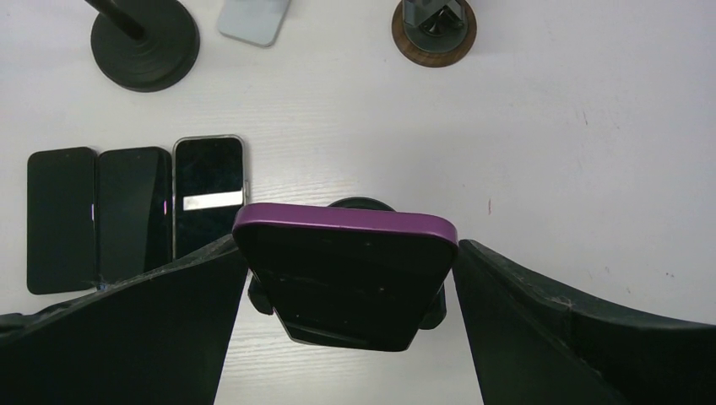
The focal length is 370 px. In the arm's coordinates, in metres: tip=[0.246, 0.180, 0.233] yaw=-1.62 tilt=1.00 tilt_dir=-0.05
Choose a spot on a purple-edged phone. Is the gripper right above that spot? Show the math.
Purple-edged phone: at (351, 266)
Going straight down, the gripper lands at: (349, 245)
Offset right in the image ≈ 0.001 m
Offset up in the image ≈ -0.007 m
Image right, in the arm's axes = (cos(yaw), sin(yaw)) = (cos(-1.62), sin(-1.62)) = (-0.049, -0.999)
Image up, in the arm's axes = (-sin(yaw), cos(yaw)) = (0.999, -0.049)
Move = offset right · image right + offset up · image up = 0.001 · (-0.049, -0.999) + (-0.007) · (0.999, -0.049) = (-0.007, -0.001) m
Target = tip + move = (0.246, 0.180) + (-0.007, -0.001) = (0.239, 0.179) m
Length of the move = √((-0.007)² + (-0.001)²) = 0.007 m
Lined up (within 0.02 m)? 0.007 < 0.02, so yes
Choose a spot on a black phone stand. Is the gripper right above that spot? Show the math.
Black phone stand: at (264, 305)
Going straight down, the gripper lands at: (349, 245)
Offset right in the image ≈ -0.038 m
Offset up in the image ≈ -0.026 m
Image right, in the arm's axes = (cos(yaw), sin(yaw)) = (cos(-1.62), sin(-1.62)) = (-0.049, -0.999)
Image up, in the arm's axes = (-sin(yaw), cos(yaw)) = (0.999, -0.049)
Move = offset right · image right + offset up · image up = -0.038 · (-0.049, -0.999) + (-0.026) · (0.999, -0.049) = (-0.024, 0.039) m
Target = tip + move = (0.246, 0.180) + (-0.024, 0.039) = (0.222, 0.219) m
Length of the move = √((-0.024)² + 0.039²) = 0.046 m
Lined up (within 0.02 m)? 0.046 ≥ 0.02, so no
